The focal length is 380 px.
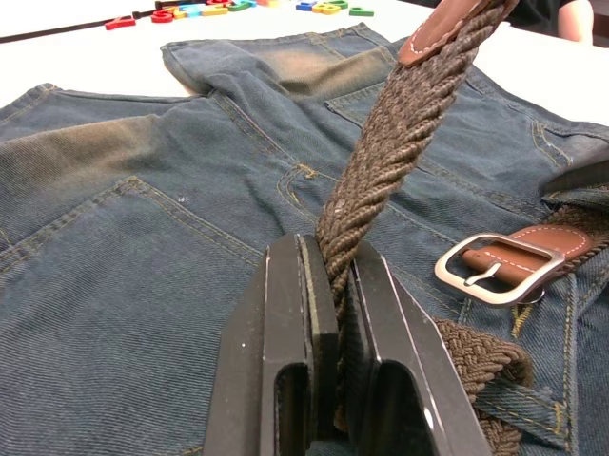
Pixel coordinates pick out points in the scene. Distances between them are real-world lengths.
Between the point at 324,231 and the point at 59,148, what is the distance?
24.7 centimetres

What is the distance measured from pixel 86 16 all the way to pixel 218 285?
0.551 metres

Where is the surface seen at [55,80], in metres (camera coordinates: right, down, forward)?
(-0.261, -0.157, 0.395)

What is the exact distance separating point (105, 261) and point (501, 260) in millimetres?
204

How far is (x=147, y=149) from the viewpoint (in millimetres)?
273

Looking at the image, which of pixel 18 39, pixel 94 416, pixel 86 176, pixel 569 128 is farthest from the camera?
pixel 18 39

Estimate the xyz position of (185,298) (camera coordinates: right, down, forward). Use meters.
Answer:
(-0.059, 0.036, 0.189)

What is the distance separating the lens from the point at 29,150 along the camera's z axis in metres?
0.241

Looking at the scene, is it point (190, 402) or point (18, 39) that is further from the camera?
point (18, 39)

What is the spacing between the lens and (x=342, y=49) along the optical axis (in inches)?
18.58

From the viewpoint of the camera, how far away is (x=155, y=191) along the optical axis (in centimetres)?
24.9

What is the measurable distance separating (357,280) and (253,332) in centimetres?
2.1

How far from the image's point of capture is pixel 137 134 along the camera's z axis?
0.279 metres

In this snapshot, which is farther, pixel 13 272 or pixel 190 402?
pixel 13 272

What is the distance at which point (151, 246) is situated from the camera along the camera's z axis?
0.215 metres

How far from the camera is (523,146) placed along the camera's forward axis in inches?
11.80

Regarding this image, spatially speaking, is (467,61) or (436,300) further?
(436,300)

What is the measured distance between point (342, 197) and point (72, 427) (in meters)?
0.138

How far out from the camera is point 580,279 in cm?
17.2

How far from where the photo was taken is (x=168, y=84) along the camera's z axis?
0.389 meters

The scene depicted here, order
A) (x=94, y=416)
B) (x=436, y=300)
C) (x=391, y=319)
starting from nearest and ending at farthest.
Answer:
(x=391, y=319), (x=94, y=416), (x=436, y=300)

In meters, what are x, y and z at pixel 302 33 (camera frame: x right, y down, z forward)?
(0.001, -0.276, 0.529)

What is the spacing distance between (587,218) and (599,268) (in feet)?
0.102
